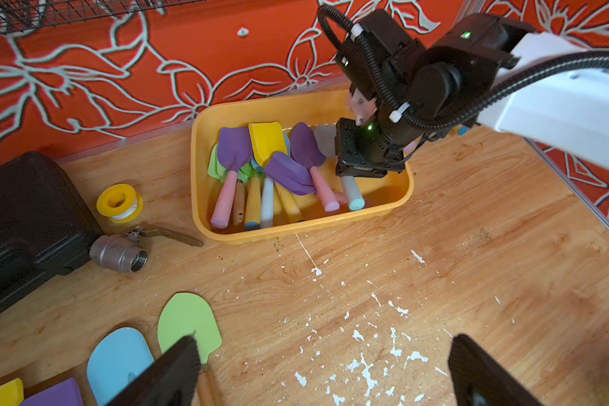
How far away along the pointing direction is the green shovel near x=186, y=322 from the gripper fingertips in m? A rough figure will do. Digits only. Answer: 0.21
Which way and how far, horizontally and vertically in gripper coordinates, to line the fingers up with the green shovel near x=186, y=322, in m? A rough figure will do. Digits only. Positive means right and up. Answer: [-0.19, -0.24]
